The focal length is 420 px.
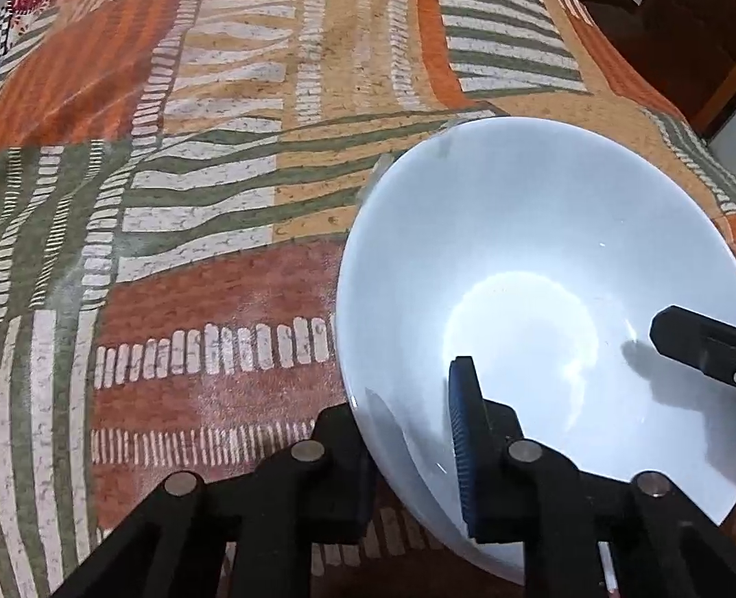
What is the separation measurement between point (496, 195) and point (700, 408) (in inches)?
4.37

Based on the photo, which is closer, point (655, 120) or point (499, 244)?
point (499, 244)

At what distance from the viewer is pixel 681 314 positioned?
0.11 m

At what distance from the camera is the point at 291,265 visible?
0.520 ft

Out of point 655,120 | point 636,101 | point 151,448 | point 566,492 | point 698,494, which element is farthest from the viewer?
point 636,101

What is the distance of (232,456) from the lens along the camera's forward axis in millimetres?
129

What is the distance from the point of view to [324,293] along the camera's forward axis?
0.506 ft

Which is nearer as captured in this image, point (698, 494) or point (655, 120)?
point (698, 494)

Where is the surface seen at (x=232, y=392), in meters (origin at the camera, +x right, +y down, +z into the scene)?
(-0.047, 0.033, 0.139)

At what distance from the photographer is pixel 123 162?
0.20m

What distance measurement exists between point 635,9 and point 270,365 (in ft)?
8.08

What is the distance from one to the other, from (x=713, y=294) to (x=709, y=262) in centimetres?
1.2

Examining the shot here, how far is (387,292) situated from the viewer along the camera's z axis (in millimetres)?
115

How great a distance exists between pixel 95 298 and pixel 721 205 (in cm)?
33.2

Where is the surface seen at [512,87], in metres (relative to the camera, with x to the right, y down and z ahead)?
(0.099, -0.149, 0.257)

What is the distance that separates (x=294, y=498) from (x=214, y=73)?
253 mm

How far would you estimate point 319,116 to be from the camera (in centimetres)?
23.4

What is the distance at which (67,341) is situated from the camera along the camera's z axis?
0.475 feet

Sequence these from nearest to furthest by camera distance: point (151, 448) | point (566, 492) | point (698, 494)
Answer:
point (566, 492)
point (698, 494)
point (151, 448)

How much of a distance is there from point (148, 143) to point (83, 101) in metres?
0.07

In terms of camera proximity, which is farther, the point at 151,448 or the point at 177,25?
the point at 177,25

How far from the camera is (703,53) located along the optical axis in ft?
3.92

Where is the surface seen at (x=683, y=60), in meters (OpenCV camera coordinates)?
(1.457, -1.108, 1.321)
